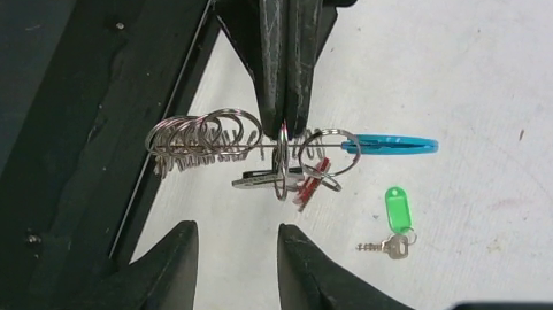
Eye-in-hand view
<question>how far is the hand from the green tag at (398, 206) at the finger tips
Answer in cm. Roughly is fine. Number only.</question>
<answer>36</answer>
